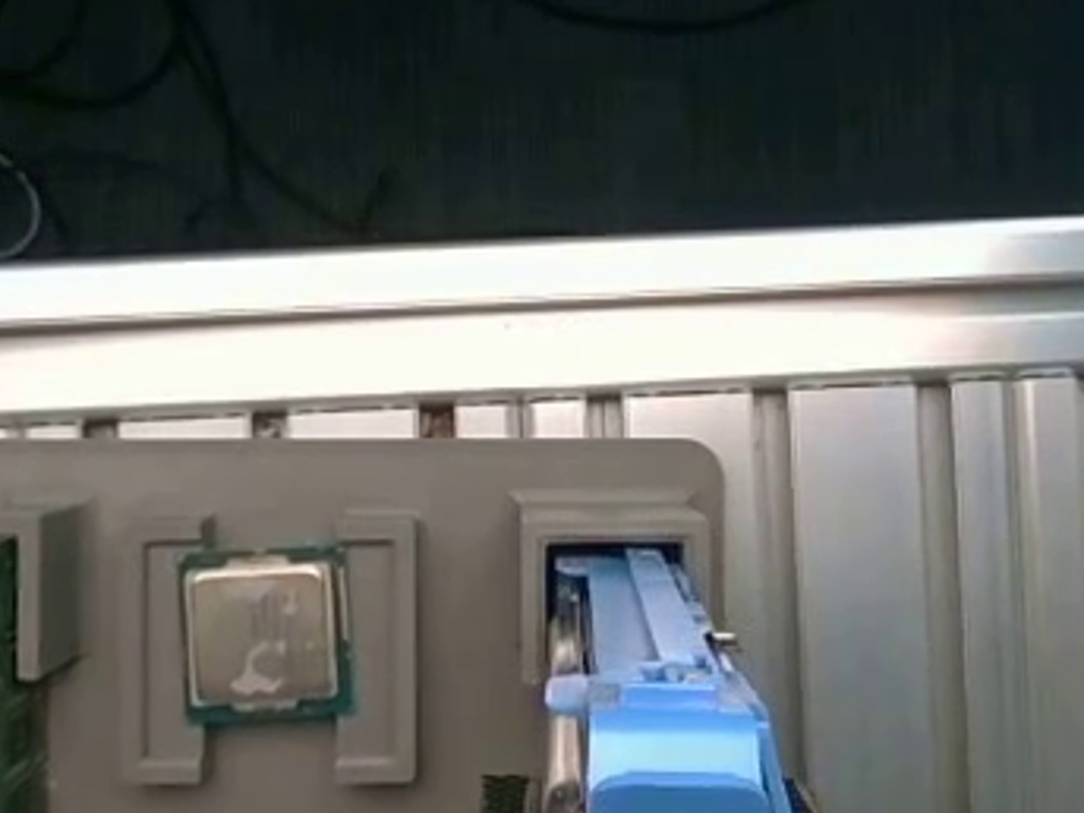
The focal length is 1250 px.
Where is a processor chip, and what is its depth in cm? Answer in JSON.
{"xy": [259, 612], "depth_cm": 27.4}
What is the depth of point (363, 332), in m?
0.298
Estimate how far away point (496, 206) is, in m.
1.130
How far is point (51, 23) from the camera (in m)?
1.123
